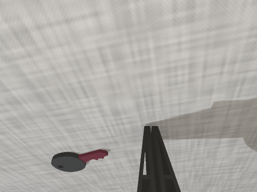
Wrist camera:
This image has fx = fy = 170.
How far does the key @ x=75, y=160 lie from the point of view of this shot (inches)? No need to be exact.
About 5 inches.

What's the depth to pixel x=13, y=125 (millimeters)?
About 94 millimeters.

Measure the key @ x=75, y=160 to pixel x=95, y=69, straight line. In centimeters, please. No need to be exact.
Just about 7 centimeters.

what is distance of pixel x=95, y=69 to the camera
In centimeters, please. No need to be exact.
7 centimeters.

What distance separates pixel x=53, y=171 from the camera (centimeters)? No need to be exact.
13 centimeters or so.

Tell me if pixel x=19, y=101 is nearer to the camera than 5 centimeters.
no

